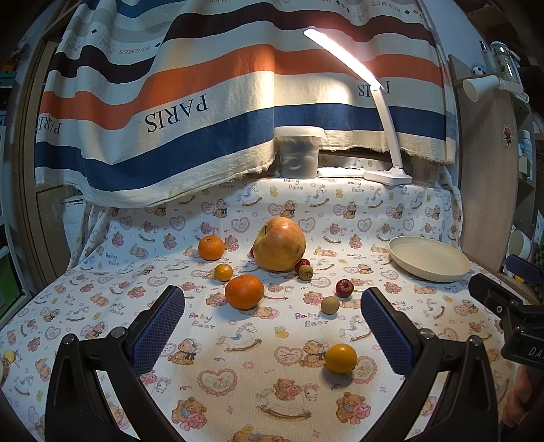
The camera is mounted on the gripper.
in camera coordinates (x right, y down, z forward), what is the position of the small yellow-orange citrus? use cm. -> (6.2, 11.5, 15.0)
